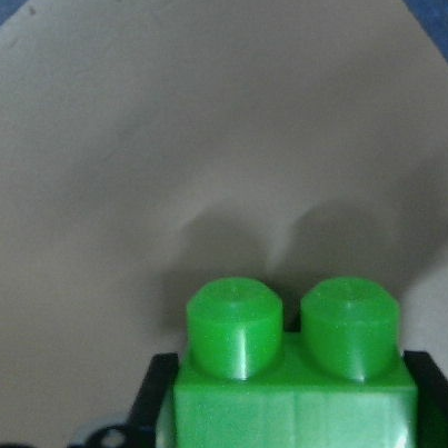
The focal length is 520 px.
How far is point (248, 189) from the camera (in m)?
0.154
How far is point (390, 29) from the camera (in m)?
0.143
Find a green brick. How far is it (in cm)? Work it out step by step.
Pixel: (327, 390)
Endpoints: (181, 367), (405, 367)
Apparent span = 405 - 181 = 224 px
True span ≈ 5.9 cm
Distance from the camera = focal length * true span / apparent span = 520 * 5.9 / 224 = 13.7 cm
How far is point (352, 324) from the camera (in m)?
0.129
